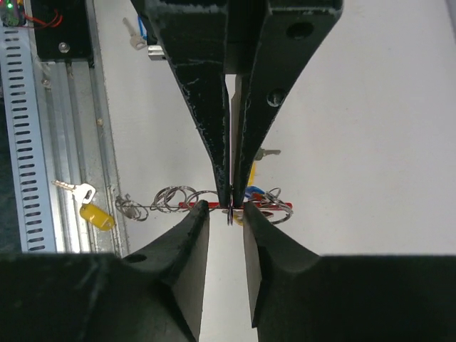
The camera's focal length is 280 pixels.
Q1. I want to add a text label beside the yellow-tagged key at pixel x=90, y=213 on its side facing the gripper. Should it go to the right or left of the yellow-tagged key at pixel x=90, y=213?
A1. right

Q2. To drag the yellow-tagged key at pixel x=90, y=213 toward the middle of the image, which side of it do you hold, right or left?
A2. right

